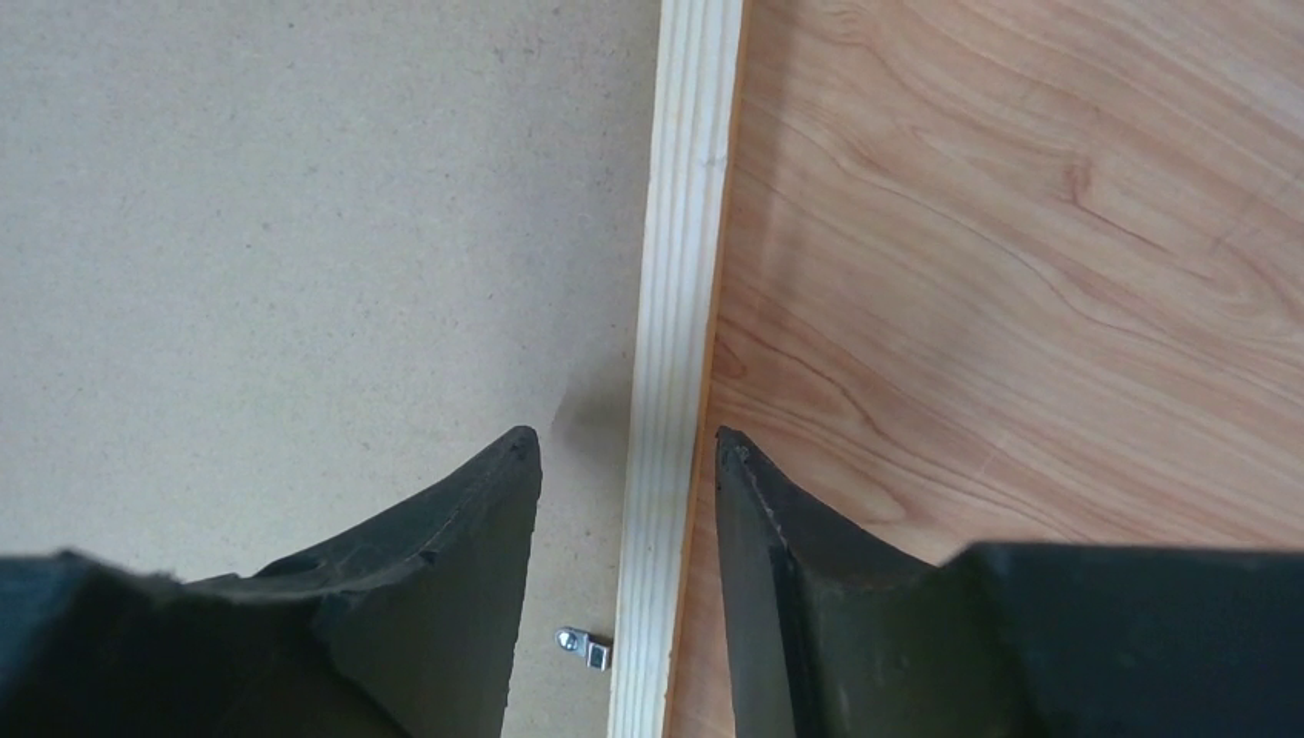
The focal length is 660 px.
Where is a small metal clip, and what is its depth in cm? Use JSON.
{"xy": [577, 641], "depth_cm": 18.4}
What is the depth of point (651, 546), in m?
0.167
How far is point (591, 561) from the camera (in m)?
0.175
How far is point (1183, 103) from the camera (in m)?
0.121
